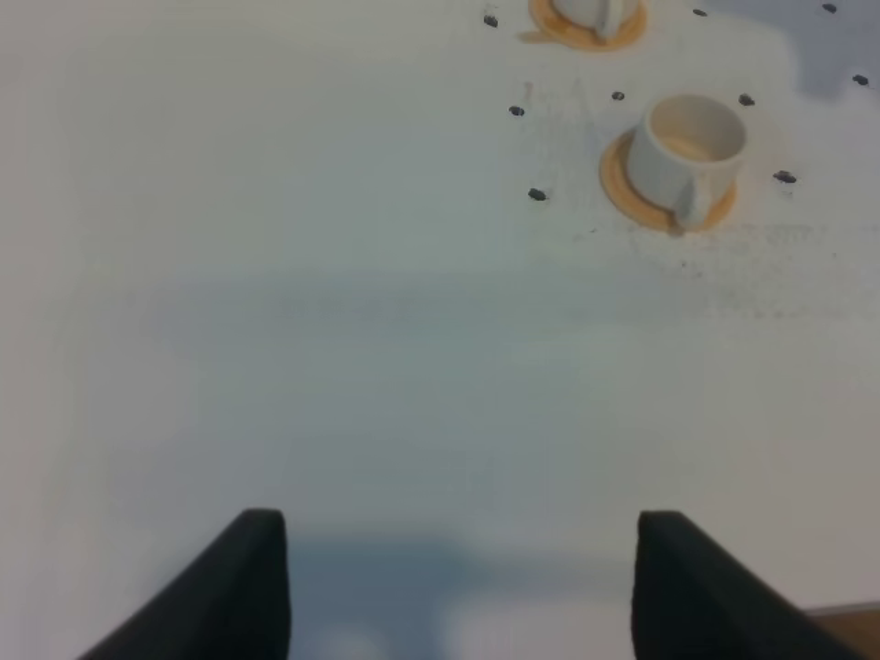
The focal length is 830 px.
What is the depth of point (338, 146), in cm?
45.5
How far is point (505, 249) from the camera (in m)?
0.427
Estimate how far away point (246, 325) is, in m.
0.389
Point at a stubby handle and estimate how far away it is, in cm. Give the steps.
Position in the image: (695, 205)
Opposite edges: (683, 229), (707, 180)
Size in pixels = √((707 - 683)² + (229 - 180)²) = 55 px
Physical size ≈ 2.9 cm
Depth = focal length · physical size / size in pixels = 830 · 2.9 / 55 = 43.8 cm
